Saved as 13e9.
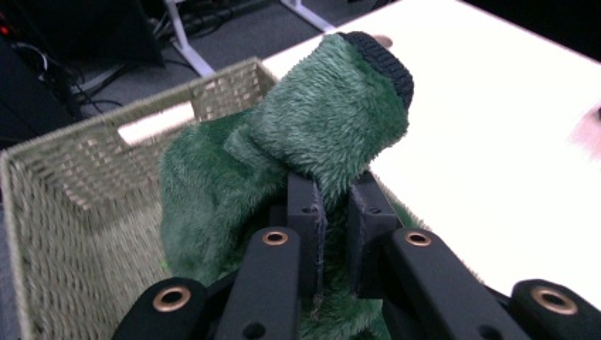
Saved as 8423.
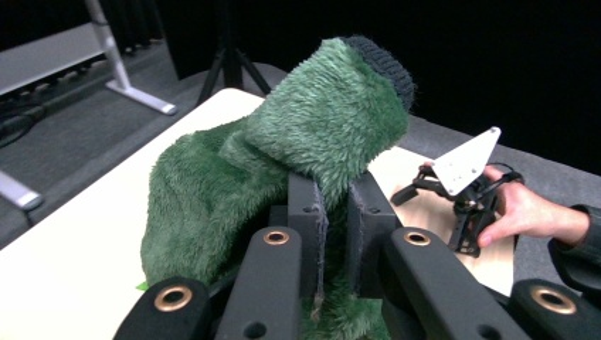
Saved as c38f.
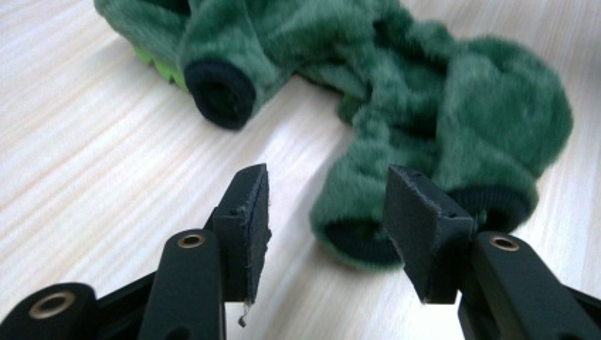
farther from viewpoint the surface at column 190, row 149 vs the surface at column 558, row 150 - The surface at column 190, row 149
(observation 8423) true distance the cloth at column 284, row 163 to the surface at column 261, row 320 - 5.7cm
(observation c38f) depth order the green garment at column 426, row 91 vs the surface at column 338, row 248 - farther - The green garment at column 426, row 91
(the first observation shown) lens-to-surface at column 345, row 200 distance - 9.5cm
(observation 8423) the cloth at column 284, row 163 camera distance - 9.9cm
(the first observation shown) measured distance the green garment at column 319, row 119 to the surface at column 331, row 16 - 196.1cm
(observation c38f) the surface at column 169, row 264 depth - 6.0cm
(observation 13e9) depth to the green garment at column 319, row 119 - 9.5cm
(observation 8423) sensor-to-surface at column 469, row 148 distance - 35.9cm
